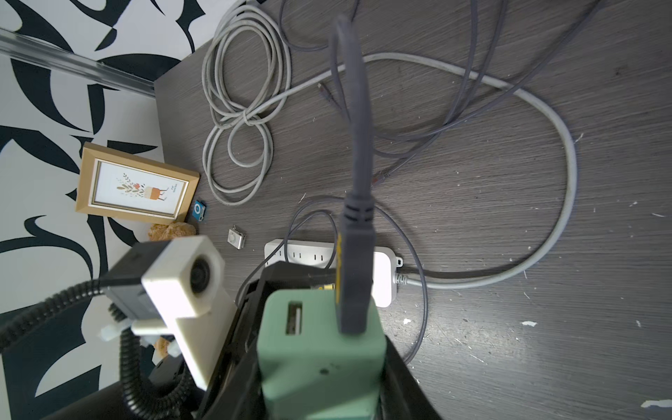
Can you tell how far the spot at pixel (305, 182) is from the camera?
Along the camera's viewing axis, the spot at pixel (305, 182) is 0.404 m out.

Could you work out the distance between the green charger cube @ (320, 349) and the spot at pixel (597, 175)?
In the real scene, the green charger cube @ (320, 349) and the spot at pixel (597, 175) are separated by 0.322 m, point to point.

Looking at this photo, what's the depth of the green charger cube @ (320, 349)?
The estimated depth of the green charger cube @ (320, 349) from the camera is 0.069 m.

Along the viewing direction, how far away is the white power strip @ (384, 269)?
The range from the camera to the white power strip @ (384, 269) is 0.316 m.

